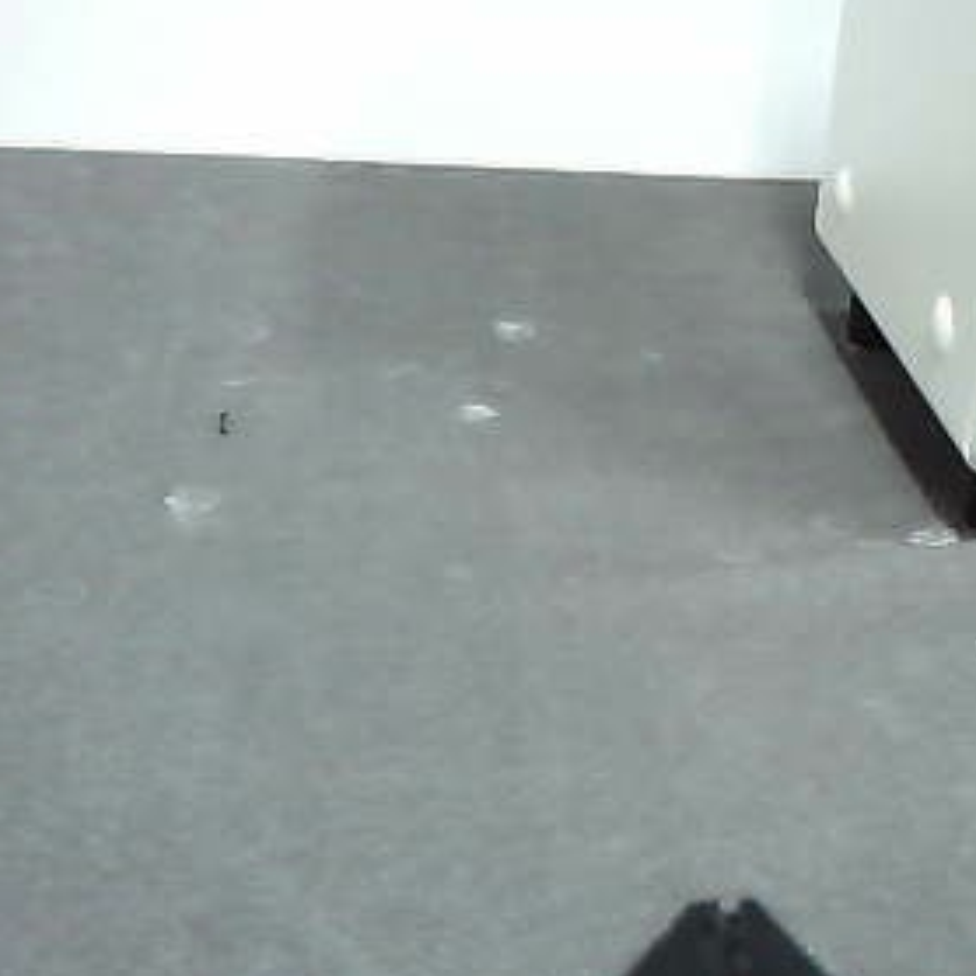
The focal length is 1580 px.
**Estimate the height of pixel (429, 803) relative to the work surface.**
~0.0 cm

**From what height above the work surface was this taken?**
~21.4 cm

